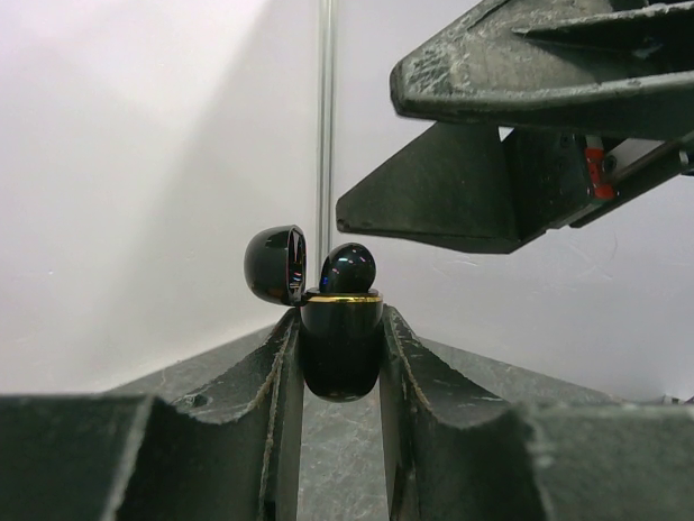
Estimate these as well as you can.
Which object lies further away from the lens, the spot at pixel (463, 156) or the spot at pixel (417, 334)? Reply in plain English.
The spot at pixel (417, 334), it's more distant.
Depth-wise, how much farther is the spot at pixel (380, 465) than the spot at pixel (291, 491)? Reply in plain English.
About 44.4 centimeters further away.
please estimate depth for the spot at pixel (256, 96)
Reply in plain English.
Looks like 86.5 centimeters.
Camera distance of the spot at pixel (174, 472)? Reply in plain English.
About 4.2 centimeters.
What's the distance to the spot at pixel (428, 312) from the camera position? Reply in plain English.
Its depth is about 94.6 centimeters.
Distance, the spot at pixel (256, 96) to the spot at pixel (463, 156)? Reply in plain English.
Around 77.2 centimeters, point to point.
